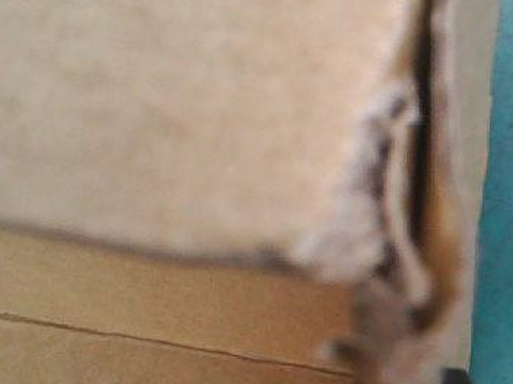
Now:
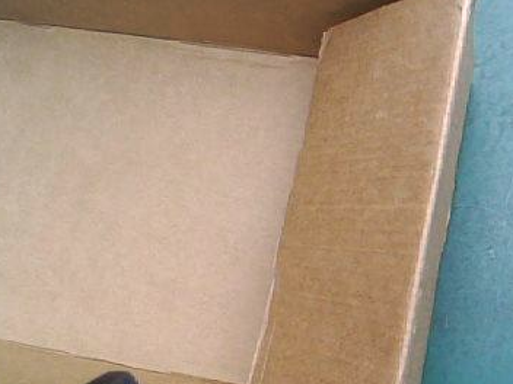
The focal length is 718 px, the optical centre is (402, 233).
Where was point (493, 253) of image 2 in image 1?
out of view
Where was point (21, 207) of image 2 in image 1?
out of view
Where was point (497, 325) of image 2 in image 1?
out of view
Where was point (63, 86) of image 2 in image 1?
out of view
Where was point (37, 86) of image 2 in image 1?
out of view
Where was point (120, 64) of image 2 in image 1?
out of view
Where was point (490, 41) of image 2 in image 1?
out of view
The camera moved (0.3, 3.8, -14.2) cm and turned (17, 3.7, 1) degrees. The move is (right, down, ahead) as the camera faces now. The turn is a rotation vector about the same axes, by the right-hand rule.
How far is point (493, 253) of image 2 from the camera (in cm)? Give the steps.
Same point in image 1: out of view, so can't triangulate
Depth by eye ≈ 36.1 cm
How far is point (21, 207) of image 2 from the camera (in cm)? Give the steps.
Same point in image 1: out of view, so can't triangulate
Depth by eye ≈ 39.4 cm
